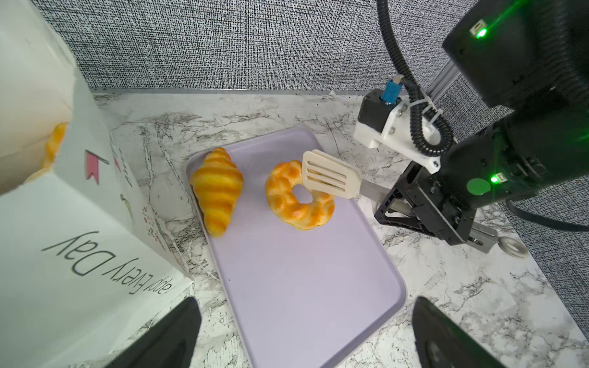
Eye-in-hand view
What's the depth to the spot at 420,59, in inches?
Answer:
23.9 inches
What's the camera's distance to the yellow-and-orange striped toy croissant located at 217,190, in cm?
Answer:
34.4 centimeters
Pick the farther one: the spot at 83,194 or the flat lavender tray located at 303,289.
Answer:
The flat lavender tray located at 303,289
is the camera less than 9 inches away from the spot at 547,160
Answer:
Yes
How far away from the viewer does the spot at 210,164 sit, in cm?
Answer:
35.5 centimeters
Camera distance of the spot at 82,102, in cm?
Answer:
12.4 centimeters
